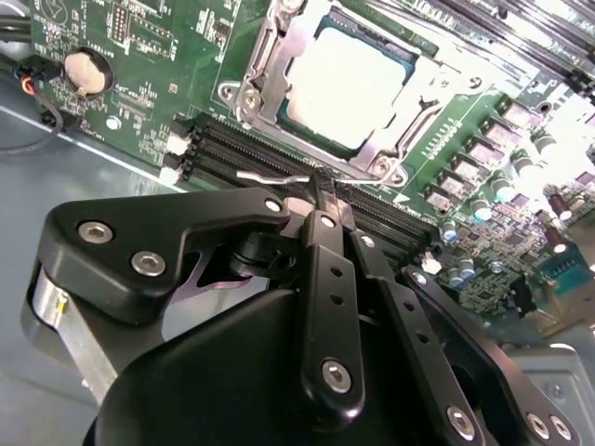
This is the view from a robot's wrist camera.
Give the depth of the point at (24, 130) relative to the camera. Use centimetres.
Approx. 19.2 cm.
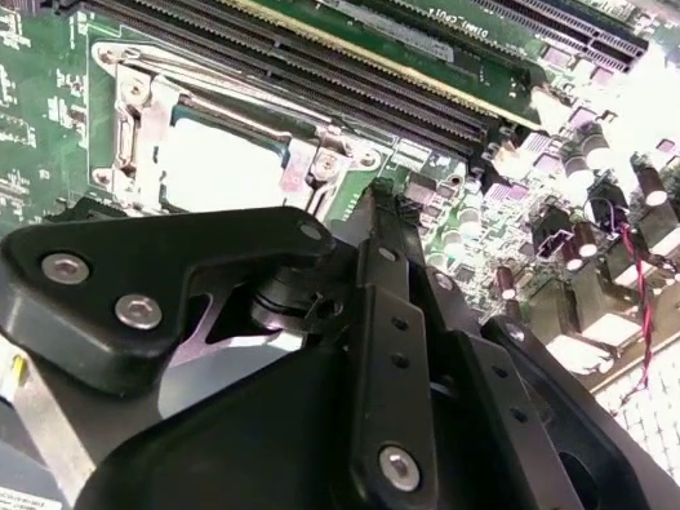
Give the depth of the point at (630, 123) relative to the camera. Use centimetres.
Approx. 15.7 cm.
